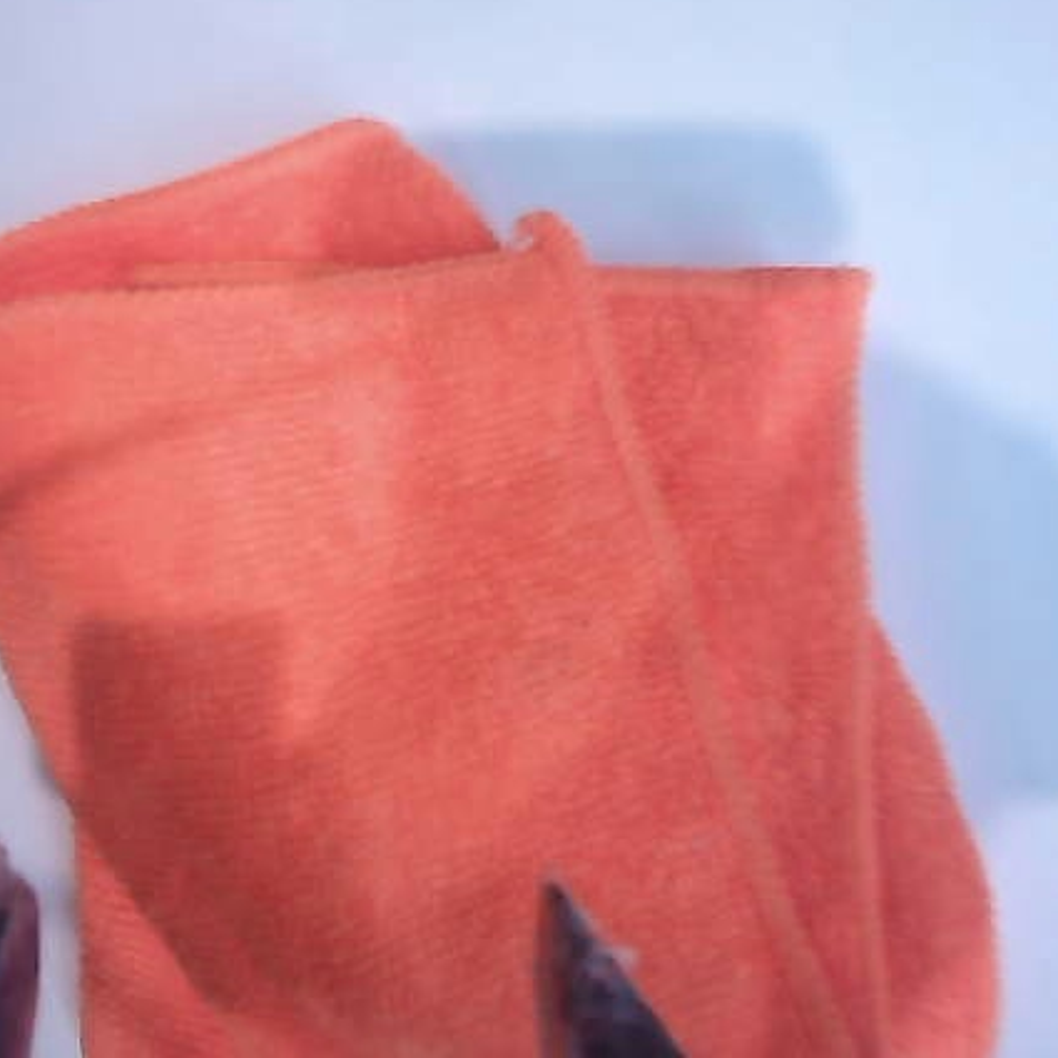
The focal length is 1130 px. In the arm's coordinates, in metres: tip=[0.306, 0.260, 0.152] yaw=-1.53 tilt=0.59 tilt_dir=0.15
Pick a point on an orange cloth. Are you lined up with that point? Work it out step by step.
Orange cloth: pixel (397, 608)
Going straight down, the gripper lands at: (371, 724)
Error right in the picture ~ 0.004 m
Error up in the picture ~ 0.017 m
Picture right, in the arm's axes = (cos(yaw), sin(yaw)) = (cos(-1.53), sin(-1.53)) = (0.041, -0.999)
Picture up, in the arm's axes = (-sin(yaw), cos(yaw)) = (0.999, 0.041)
Move = error right * picture right + error up * picture up = 0.004 * (0.041, -0.999) + 0.017 * (0.999, 0.041) = (0.017, -0.003) m
Target = tip + move = (0.306, 0.260) + (0.017, -0.003) = (0.323, 0.257) m
Length of the move = sqrt(0.017**2 + (-0.003)**2) = 0.017 m
Lined up (within 0.02 m)? 0.017 < 0.02, so yes
